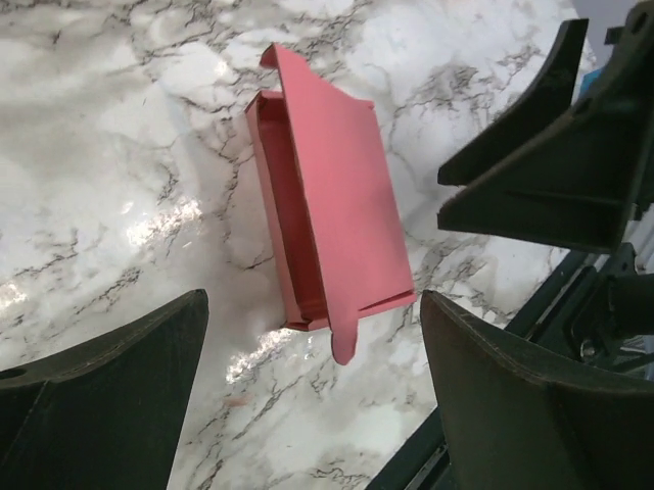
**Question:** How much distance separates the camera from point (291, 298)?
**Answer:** 218mm.

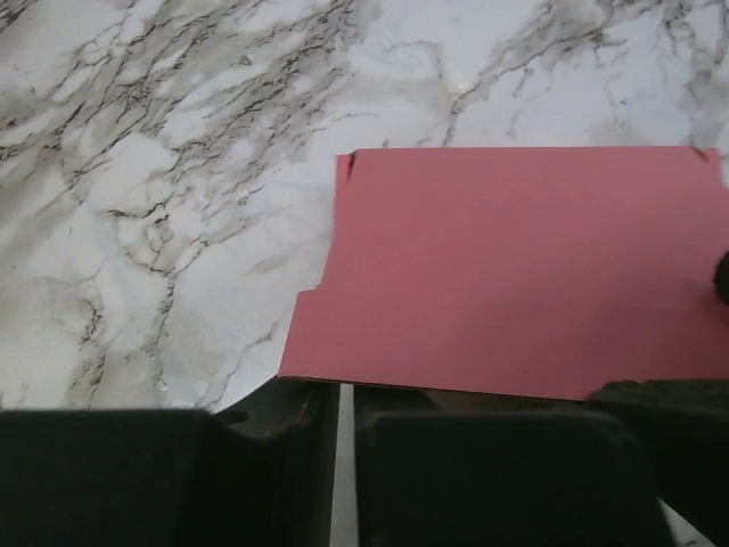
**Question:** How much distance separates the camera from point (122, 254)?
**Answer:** 194mm.

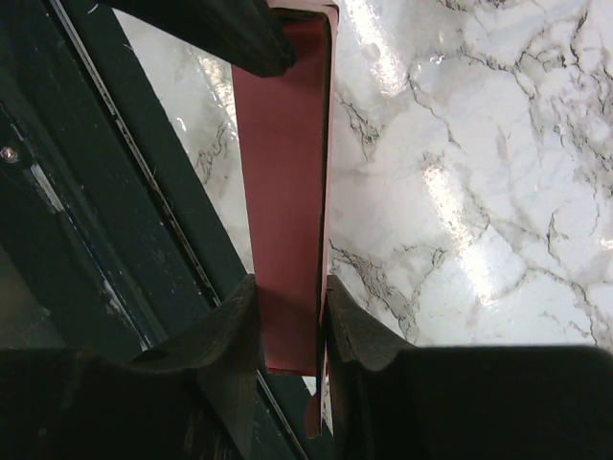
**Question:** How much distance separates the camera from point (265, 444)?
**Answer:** 297mm.

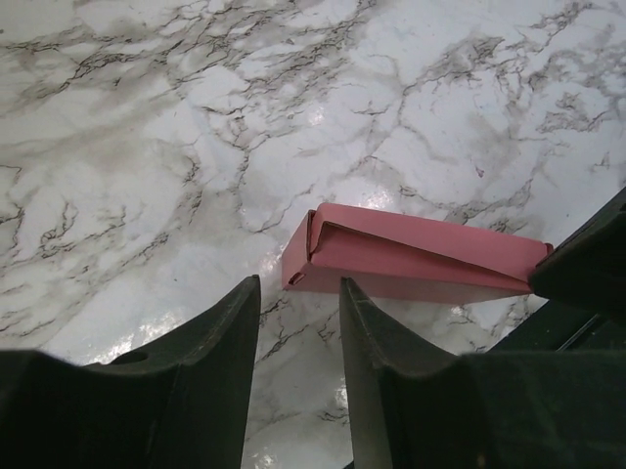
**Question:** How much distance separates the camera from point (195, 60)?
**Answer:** 278mm.

